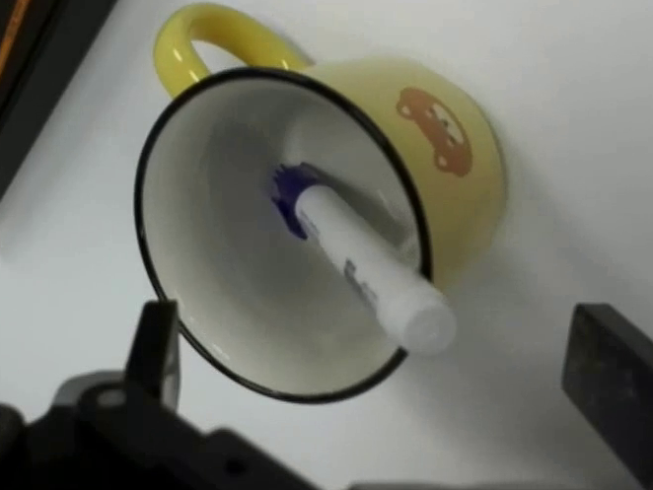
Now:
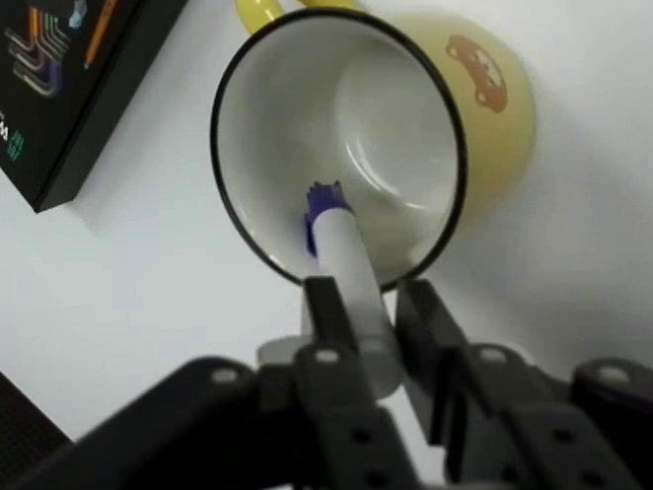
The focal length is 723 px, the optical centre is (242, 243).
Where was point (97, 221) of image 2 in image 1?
[10, 248]
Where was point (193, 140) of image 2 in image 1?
[114, 173]
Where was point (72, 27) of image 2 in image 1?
out of view
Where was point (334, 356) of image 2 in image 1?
on the gripper
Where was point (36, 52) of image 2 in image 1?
out of view
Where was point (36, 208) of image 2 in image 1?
out of view
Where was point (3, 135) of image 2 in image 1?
out of view
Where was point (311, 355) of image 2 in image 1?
on the gripper
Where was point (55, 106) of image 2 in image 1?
out of view
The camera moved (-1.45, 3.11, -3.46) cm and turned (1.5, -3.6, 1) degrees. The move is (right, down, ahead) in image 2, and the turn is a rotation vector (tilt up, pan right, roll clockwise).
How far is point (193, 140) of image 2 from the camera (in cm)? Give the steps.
Same point in image 1: (114, 173)
Lens distortion: small
Corrected for the turn = (114, 173) rotated by (-1.5, 3.6, -1) degrees = (160, 194)
Disparity in y = 194 - 140 = 54 px
Pixels from centre = 194 - 243 = -49 px
Depth = (focal length × move down - pixels from centre × move ahead) / disparity = (723 × 3.11 - (-49) × (-3.46)) / 54 = (2248.53 - 169.54) / 54 = 2078.99 / 54 = 38.5 cm
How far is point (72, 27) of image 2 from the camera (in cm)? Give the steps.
Same point in image 1: out of view, so can't triangulate
Depth ≈ 36.6 cm
